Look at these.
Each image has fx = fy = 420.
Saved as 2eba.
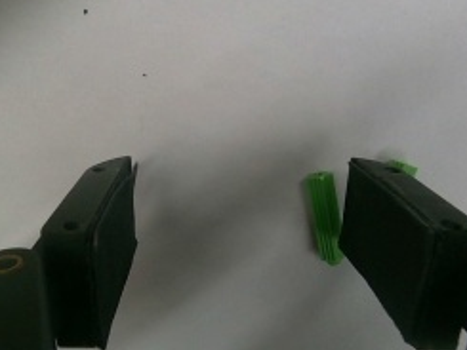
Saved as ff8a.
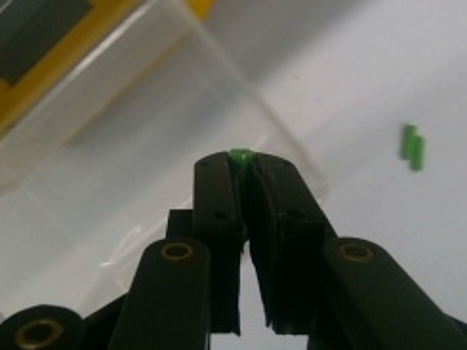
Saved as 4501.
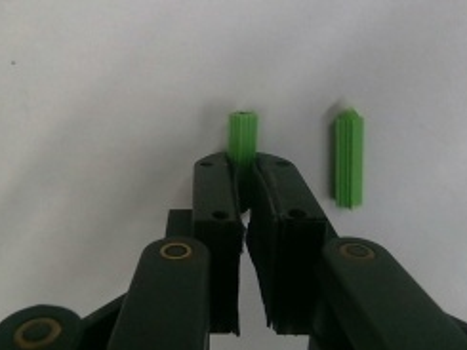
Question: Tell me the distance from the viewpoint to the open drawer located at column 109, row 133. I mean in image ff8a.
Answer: 323 millimetres.

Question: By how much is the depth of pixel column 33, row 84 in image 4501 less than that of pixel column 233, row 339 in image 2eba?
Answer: 22 millimetres.

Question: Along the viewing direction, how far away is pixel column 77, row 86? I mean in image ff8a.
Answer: 143 millimetres.

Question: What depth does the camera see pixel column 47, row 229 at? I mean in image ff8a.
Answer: 336 millimetres.

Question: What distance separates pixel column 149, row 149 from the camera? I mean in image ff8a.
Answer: 324 millimetres.

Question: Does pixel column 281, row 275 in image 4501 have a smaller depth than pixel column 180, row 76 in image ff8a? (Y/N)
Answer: Y.

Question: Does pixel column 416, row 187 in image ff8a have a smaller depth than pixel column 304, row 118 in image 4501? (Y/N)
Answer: N.

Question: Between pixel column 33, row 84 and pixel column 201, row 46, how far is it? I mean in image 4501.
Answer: 44 millimetres.

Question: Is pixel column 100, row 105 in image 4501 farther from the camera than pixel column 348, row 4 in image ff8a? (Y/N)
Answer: N.

